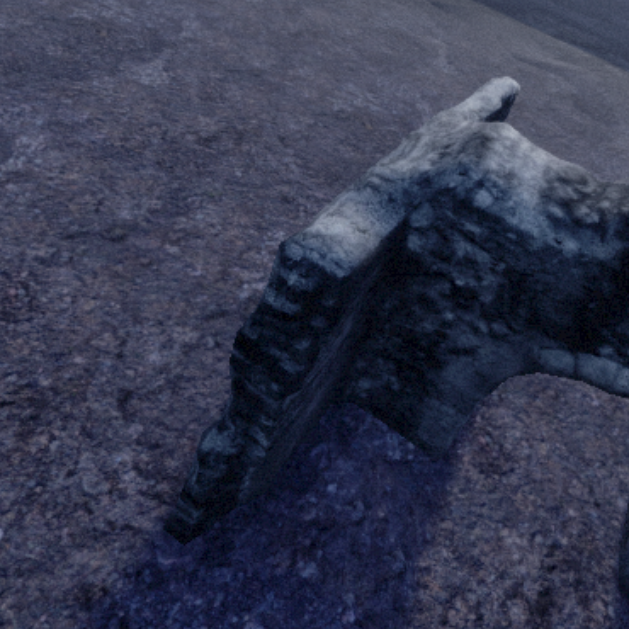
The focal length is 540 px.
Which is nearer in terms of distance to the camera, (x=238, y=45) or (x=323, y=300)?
(x=323, y=300)

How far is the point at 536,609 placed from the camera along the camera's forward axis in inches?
129

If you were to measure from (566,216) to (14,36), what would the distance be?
6.16 meters

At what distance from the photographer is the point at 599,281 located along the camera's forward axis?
2.35 meters

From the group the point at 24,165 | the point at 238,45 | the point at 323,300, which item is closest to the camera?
the point at 323,300

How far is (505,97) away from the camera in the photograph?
12.9 ft

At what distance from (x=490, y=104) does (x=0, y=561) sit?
382 centimetres

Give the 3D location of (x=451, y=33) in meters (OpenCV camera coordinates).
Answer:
(2.58, -5.31, 9.35)

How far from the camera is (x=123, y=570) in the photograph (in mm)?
3023

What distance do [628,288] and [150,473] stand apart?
8.82ft

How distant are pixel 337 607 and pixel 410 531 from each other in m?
0.59

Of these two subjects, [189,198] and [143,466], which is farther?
[189,198]

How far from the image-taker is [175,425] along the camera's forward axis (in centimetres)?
353

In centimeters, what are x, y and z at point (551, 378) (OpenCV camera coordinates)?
(196, 50, 439)

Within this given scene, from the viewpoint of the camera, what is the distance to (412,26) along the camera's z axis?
908 centimetres

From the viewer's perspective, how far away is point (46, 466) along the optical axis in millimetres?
3253

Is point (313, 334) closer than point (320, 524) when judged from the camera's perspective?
Yes

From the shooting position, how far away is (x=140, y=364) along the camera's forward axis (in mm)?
3735

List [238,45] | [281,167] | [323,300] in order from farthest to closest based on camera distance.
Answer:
[238,45], [281,167], [323,300]

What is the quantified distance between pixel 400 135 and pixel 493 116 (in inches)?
112

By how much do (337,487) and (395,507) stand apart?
1.22ft

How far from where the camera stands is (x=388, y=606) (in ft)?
10.3

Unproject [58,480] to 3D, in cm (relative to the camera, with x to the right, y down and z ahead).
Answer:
(-132, 83, 322)
